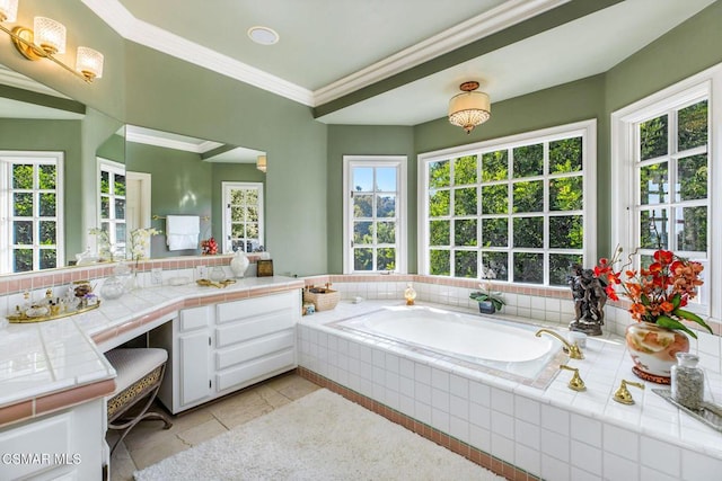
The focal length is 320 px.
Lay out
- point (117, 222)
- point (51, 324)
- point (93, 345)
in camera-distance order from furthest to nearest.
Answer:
point (117, 222) > point (51, 324) > point (93, 345)

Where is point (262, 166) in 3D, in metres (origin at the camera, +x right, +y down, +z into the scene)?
(-0.94, -0.71, 3.08)

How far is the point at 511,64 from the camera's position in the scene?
237 cm

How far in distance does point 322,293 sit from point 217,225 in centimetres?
114

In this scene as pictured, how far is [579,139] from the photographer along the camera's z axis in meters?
2.73

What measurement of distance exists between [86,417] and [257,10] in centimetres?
236

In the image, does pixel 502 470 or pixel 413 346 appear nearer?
pixel 502 470

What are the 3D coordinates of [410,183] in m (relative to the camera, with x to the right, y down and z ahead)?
(0.55, -0.65, 3.65)

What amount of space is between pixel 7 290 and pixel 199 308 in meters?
0.92

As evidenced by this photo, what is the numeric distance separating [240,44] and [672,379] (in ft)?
11.1

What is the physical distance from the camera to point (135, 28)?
2.29m

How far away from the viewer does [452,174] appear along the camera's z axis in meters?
3.45

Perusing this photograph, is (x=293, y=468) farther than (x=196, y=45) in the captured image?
No

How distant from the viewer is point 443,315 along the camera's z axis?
3029mm

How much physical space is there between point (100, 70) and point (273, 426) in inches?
95.9

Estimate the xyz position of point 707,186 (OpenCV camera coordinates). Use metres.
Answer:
(1.97, -0.31, 1.84)

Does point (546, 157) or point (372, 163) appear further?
point (372, 163)

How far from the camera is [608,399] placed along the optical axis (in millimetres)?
1505

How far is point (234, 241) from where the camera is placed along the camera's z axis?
9.70 ft

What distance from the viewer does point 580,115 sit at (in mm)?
2648

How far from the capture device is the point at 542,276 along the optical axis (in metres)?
2.92

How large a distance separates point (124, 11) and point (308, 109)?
1.65 metres

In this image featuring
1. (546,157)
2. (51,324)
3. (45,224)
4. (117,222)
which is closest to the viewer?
(51,324)
